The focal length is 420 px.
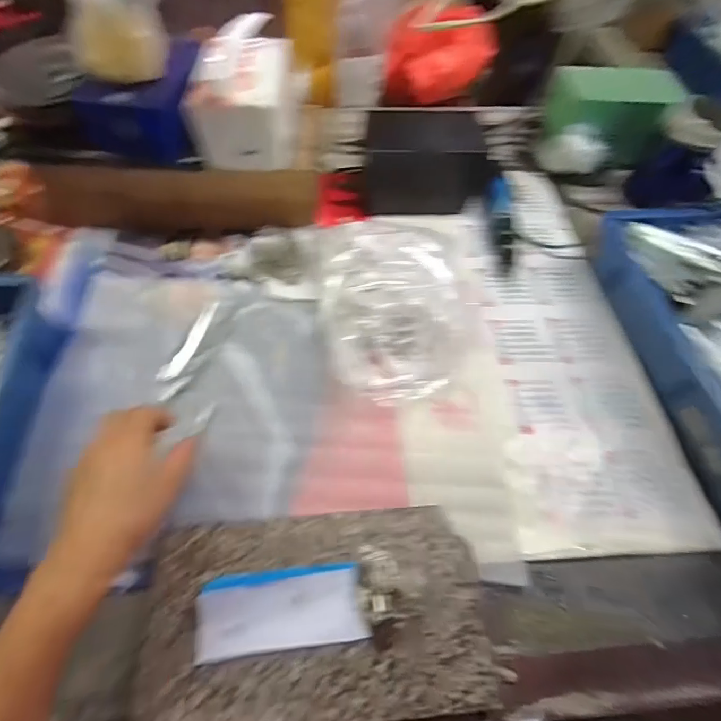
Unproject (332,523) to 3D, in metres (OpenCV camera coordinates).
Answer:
(-0.023, 0.131, 0.352)

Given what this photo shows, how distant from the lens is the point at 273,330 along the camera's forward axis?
47.7 centimetres

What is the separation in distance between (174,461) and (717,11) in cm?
137.5

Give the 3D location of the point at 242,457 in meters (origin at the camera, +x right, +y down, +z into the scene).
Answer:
(-0.113, 0.091, 0.406)

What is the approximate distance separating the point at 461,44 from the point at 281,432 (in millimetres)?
671

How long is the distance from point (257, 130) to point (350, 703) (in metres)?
0.508

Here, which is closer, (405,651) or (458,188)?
(405,651)

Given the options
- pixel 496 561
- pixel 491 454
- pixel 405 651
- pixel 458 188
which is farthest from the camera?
pixel 458 188

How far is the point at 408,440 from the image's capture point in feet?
1.365

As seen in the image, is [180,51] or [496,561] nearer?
[496,561]

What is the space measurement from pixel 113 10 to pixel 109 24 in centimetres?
1.3

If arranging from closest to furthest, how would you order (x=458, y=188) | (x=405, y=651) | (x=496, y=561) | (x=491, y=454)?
(x=405, y=651) < (x=496, y=561) < (x=491, y=454) < (x=458, y=188)

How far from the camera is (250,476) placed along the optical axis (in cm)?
39.8

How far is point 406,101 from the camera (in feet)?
2.373

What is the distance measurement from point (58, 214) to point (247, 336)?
0.336 m

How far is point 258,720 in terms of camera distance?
0.948ft

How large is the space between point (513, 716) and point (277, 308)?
0.414 metres

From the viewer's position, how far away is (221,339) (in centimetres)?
46.8

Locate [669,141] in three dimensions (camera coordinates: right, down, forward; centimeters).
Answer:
(42.4, -30.4, 56.9)

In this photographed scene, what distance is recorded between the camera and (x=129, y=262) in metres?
0.516

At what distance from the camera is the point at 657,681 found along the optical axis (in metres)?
0.337

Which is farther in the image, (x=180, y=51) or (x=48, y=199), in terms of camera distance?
(x=48, y=199)

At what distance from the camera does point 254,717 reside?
0.949 feet
